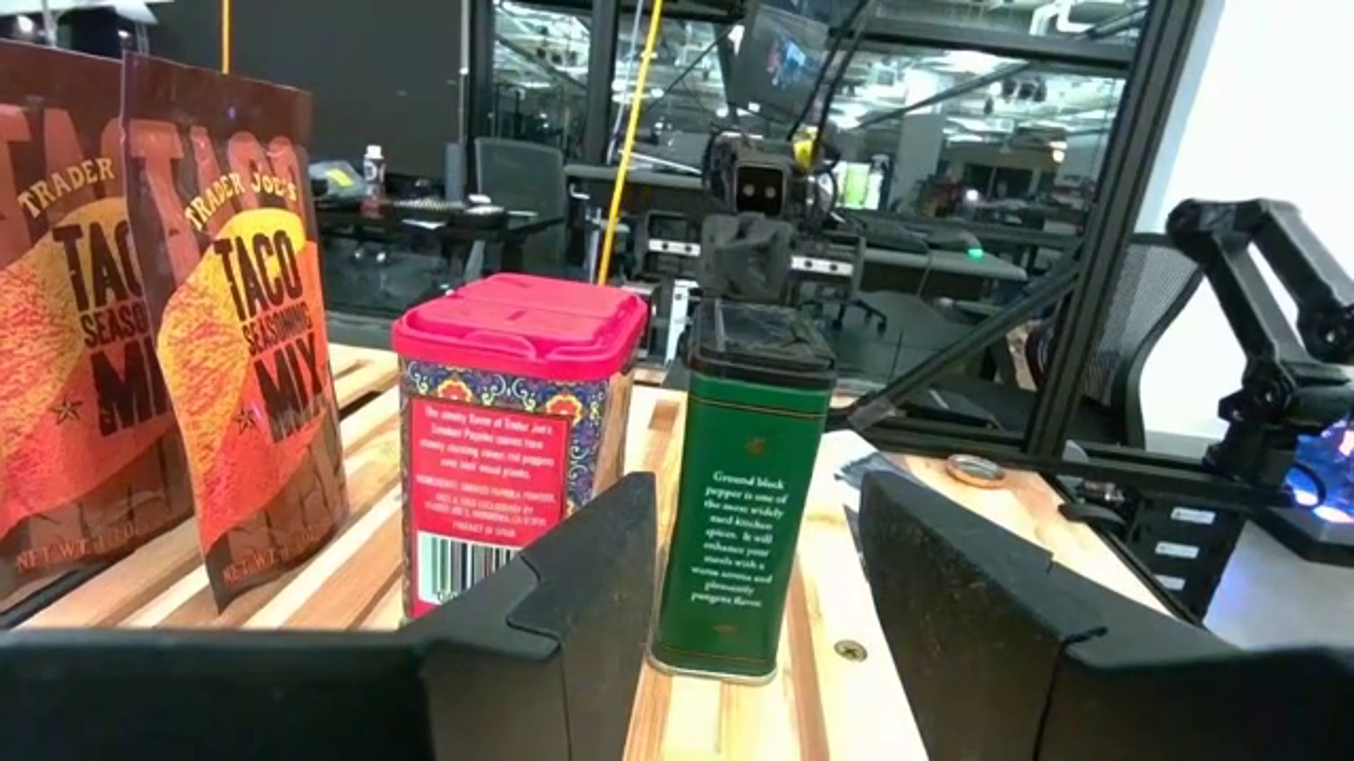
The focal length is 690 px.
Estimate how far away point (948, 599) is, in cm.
7.6
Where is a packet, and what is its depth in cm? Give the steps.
Location: (214, 125)
Endpoints: (212, 73), (259, 585)
Apparent size = √((259 − 212)² + (585 − 73)²) = 514 px
Actual size ≈ 13.2 cm
Distance from the camera = focal length × actual size / apparent size = 690 × 13.2 / 514 = 17.7 cm
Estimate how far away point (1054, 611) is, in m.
0.062
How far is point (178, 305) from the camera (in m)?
0.153
